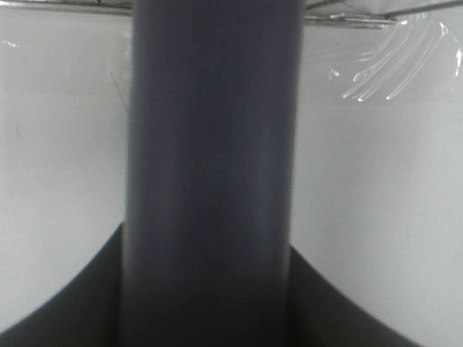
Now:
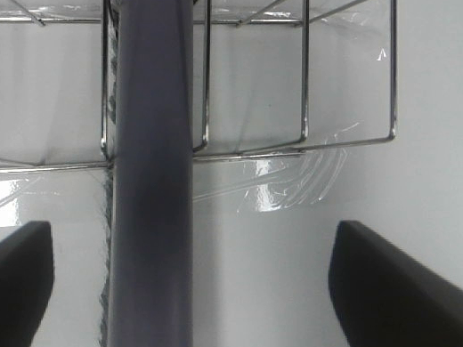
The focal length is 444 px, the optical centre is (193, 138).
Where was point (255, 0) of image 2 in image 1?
out of view
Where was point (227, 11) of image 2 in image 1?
out of view
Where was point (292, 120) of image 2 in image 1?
out of view
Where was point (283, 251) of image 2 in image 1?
[334, 159]
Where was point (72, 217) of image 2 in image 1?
[37, 85]
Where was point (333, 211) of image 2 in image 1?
[409, 111]
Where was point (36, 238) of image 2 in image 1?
on the gripper
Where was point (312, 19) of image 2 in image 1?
out of view
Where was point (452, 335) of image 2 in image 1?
on the gripper
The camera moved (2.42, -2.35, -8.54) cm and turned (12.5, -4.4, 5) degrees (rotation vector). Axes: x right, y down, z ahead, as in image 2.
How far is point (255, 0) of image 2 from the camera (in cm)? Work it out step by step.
Match in image 1: out of view, so can't triangulate
Estimated depth ≈ 26.5 cm
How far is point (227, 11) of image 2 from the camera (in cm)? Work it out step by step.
Match in image 1: out of view, so can't triangulate
Estimated depth ≈ 26.2 cm
